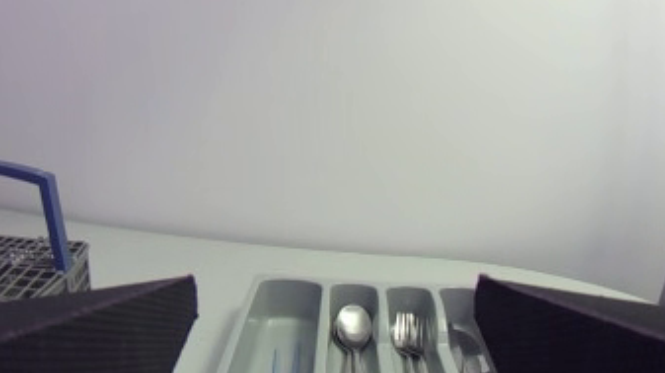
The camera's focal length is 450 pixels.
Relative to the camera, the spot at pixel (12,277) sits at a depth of 12.5 inches.
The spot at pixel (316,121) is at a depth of 30.8 inches.
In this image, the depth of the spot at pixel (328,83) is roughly 30.3 inches.
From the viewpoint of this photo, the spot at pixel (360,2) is 29.0 inches away.
